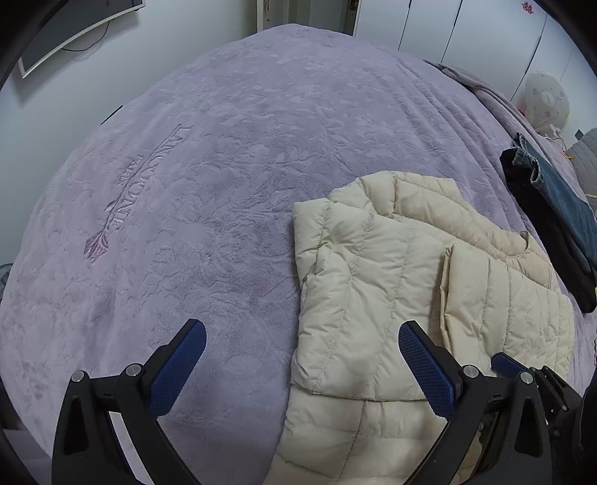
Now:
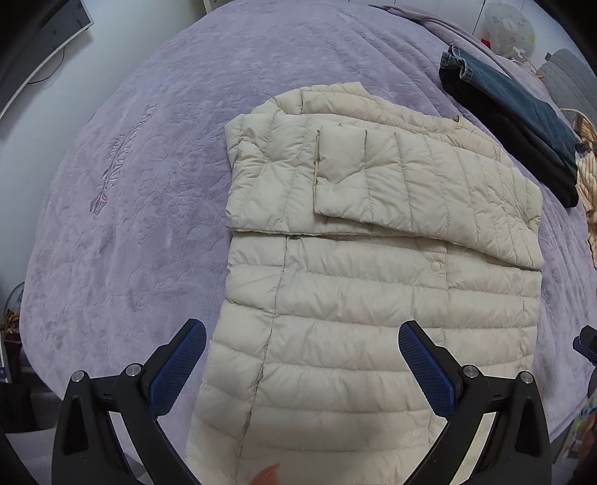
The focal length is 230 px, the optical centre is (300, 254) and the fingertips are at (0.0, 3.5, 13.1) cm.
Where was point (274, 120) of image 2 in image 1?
[370, 224]
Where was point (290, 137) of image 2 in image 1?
[389, 256]
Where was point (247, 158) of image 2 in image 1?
[329, 274]
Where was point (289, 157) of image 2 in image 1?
[385, 285]
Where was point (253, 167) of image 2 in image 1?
[339, 295]
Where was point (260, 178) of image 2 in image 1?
[348, 314]
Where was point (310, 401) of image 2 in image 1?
out of view
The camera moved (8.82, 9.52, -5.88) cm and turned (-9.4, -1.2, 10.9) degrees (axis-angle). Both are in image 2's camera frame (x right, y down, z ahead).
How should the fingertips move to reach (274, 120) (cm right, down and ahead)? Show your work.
In image 1: (370, 224)
Lens distortion: significant, but it mostly cancels in the depth
Corrected for the turn = (370, 224) rotated by (9.4, 1.2, -10.9) degrees = (367, 170)
Parallax in x = 367 − 274 = 93 px
Pixels from centre = 367 − 300 = 67 px
Depth = (focal length × move right − pixels from centre × move ahead) / parallax = (230 × 8.82 − 67 × (-5.88)) / 93 = (2028.6 − (-393.96)) / 93 = 2422.56 / 93 = 26.0 cm
Right of the camera ≈ -3.4 cm
Down from the camera ≈ -17.4 cm
Offset = (right, down, depth) − fingertips = (-3.4, -17.4, 26.0) − (0.0, 3.5, 13.1) = (-3.4, -20.9, 12.9) cm
Would closing now pinch that exact spot? no
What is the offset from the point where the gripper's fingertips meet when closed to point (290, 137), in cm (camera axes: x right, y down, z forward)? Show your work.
In image 1: (389, 256)
Lens distortion: small
Corrected for the turn = (389, 256) rotated by (9.4, 1.2, -10.9) degrees = (391, 200)
Parallax in x = 391 − 290 = 101 px
Pixels from centre = 391 − 300 = 91 px
Depth = (focal length × move right − pixels from centre × move ahead) / parallax = (230 × 8.82 − 91 × (-5.88)) / 101 = (2028.6 − (-535.08)) / 101 = 2563.68 / 101 = 25.4 cm
Right of the camera ≈ -1.3 cm
Down from the camera ≈ -14.3 cm
Offset = (right, down, depth) − fingertips = (-1.3, -14.3, 25.4) − (0.0, 3.5, 13.1) = (-1.3, -17.8, 12.3) cm
Would closing now pinch that exact spot? no
